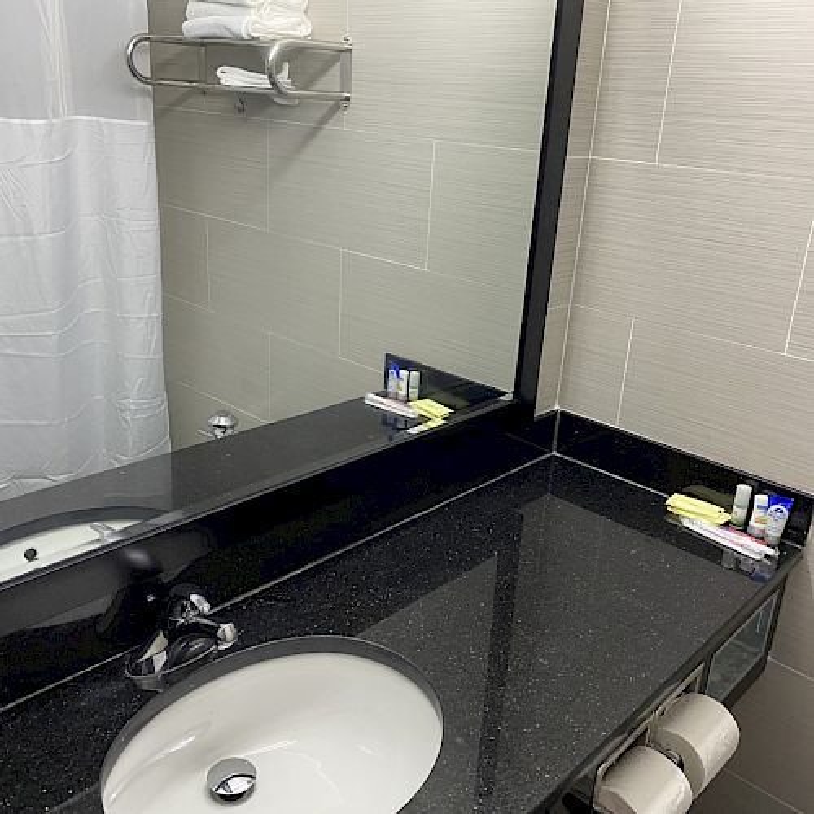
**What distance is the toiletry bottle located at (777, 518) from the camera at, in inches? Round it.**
Around 73 inches.

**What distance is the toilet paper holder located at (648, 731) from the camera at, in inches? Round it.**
Around 66 inches.

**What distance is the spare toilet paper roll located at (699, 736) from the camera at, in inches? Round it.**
Around 66 inches.

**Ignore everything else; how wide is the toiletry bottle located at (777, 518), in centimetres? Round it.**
The toiletry bottle located at (777, 518): about 3 centimetres.

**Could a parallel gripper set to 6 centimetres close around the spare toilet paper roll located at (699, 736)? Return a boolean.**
false

